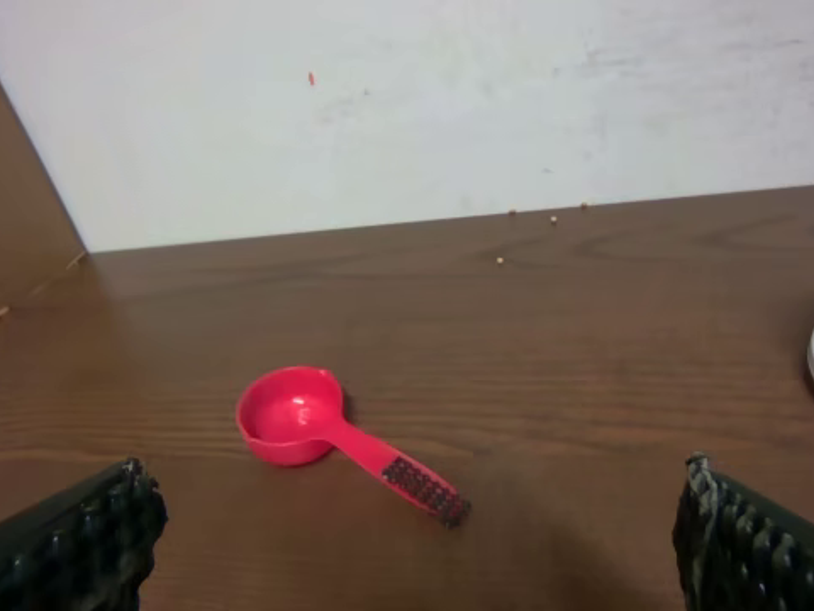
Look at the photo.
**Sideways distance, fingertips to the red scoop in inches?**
3.3 inches to the left

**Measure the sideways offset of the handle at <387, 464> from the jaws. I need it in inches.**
0.8 inches to the left

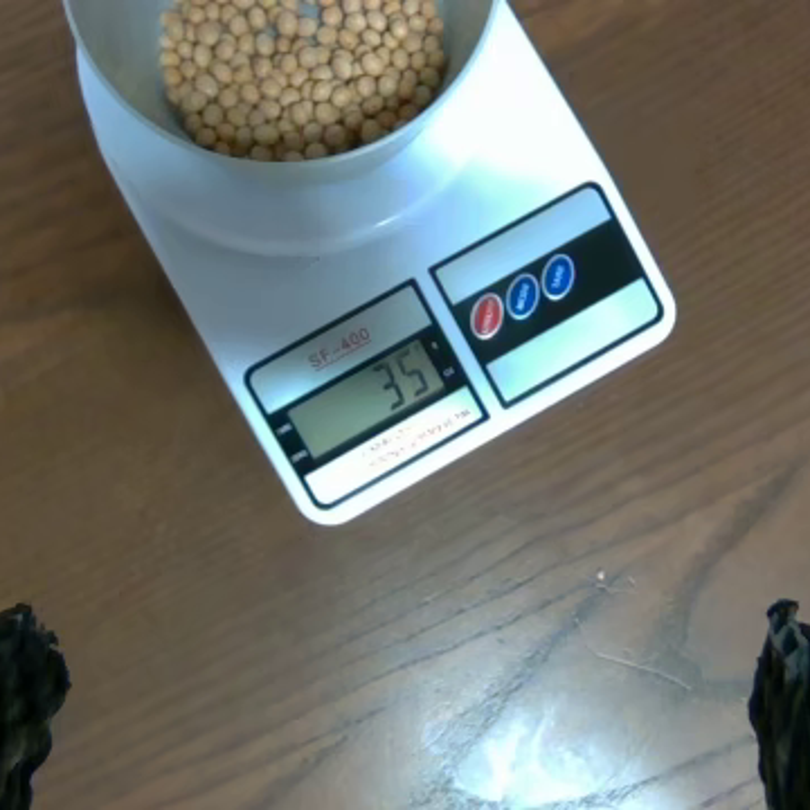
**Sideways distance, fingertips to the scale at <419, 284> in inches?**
0.1 inches to the right

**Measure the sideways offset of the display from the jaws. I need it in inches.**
0.2 inches to the left

